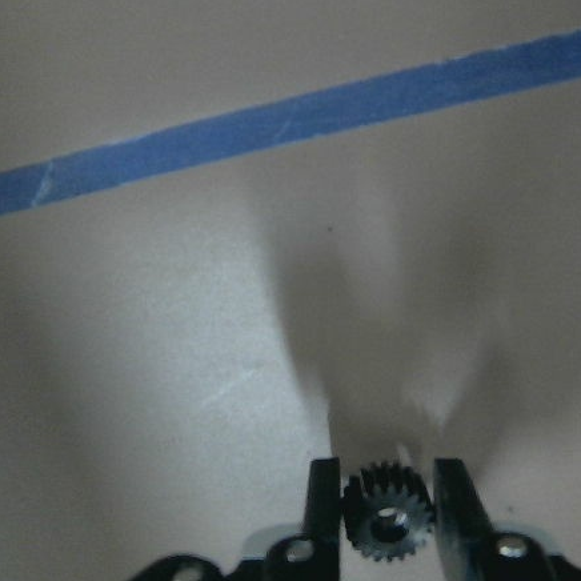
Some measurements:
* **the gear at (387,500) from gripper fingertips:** 0.016 meters
